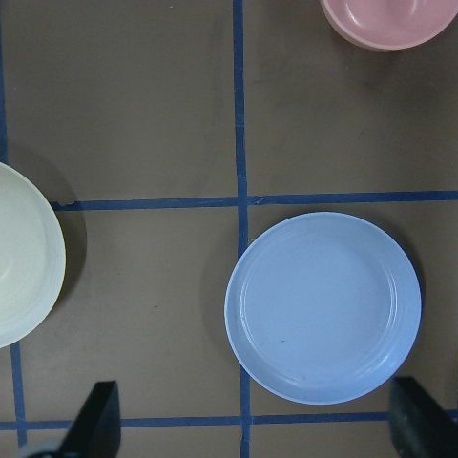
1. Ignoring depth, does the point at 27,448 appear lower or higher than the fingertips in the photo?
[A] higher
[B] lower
B
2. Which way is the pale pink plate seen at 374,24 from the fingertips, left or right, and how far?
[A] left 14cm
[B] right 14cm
B
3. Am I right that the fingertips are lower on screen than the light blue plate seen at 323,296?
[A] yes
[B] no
A
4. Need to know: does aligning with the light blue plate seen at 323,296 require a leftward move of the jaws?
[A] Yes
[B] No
B
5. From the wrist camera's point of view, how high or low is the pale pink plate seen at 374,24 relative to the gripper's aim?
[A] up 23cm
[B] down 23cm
A
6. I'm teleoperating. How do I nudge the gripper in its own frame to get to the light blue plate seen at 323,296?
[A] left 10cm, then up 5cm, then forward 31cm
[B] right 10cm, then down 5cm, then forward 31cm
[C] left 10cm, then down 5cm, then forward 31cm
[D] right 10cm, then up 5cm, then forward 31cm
B
